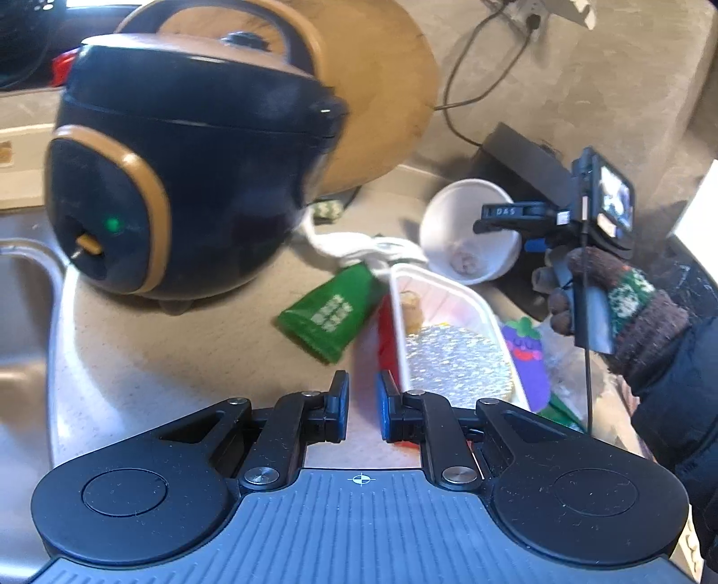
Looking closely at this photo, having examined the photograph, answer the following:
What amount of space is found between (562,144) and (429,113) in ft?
1.566

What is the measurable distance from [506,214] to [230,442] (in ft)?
1.086

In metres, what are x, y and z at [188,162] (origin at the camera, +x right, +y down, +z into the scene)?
(-0.085, -0.066, 0.140)

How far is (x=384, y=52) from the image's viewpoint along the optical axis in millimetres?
346

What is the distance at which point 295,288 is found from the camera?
31.8 centimetres

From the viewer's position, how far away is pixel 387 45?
0.343 meters

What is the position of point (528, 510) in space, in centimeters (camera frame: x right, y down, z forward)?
(3.1, 3.9, 4.7)

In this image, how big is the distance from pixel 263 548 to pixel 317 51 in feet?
0.746

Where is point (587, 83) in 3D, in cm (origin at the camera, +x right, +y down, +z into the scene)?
(55.4, -52.4, 55.5)

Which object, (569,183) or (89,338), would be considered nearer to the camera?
(89,338)

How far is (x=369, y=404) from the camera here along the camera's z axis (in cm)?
25.5

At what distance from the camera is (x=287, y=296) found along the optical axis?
1.005 ft

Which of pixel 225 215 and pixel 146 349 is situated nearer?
pixel 225 215

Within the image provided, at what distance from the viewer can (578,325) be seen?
0.268m

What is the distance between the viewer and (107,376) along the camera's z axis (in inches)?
6.78

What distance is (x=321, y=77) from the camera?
17.3 cm

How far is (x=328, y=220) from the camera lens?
44.3 cm

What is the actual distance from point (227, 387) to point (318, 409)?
13.7 centimetres

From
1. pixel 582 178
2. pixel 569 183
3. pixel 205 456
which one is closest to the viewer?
pixel 205 456

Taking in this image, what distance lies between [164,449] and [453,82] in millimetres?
668

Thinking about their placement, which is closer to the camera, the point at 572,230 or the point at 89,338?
the point at 89,338

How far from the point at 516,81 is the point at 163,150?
0.744m

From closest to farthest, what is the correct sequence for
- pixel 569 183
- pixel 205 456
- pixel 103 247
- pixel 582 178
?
pixel 205 456 → pixel 103 247 → pixel 582 178 → pixel 569 183
